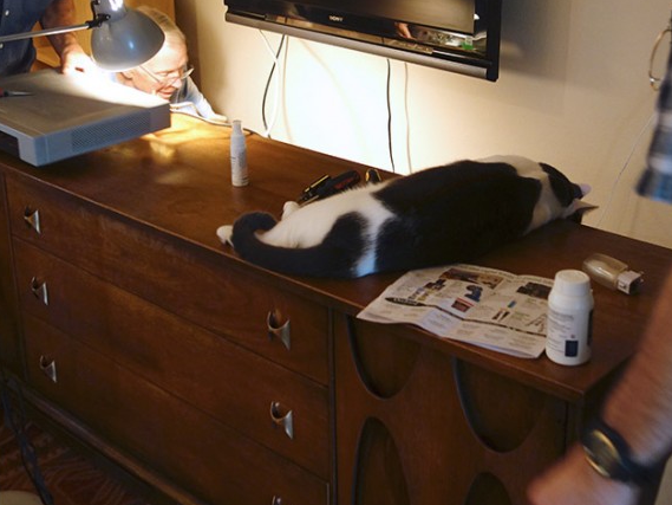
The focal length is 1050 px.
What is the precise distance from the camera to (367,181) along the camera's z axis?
1887 mm

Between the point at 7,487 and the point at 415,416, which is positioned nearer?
the point at 415,416

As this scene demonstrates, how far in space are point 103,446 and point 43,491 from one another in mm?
168

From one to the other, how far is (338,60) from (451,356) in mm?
1595

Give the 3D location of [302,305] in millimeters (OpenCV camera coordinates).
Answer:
(-50, 81, 1614)

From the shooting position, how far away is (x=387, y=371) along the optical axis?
1.56m

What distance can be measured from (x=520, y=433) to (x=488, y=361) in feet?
0.43

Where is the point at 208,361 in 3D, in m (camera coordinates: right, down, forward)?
(-0.22, 0.19, 1.86)

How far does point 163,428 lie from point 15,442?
1.99 ft

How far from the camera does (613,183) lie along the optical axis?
228 centimetres

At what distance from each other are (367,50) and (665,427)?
67.7 inches

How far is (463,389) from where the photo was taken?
4.74 ft

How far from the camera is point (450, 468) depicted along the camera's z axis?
1502mm

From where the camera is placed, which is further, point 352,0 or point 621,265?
point 352,0

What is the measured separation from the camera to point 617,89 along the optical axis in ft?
7.19

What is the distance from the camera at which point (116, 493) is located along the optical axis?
7.48 feet

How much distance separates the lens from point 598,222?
2.37 m

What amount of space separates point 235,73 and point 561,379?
215 centimetres

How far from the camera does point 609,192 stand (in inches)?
90.6

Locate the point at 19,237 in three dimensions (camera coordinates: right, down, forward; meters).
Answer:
(-0.66, -0.03, 2.25)

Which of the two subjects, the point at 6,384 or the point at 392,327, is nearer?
the point at 392,327

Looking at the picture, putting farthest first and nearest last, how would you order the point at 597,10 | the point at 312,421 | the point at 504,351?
the point at 597,10
the point at 312,421
the point at 504,351

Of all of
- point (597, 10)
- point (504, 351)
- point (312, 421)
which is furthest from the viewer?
point (597, 10)
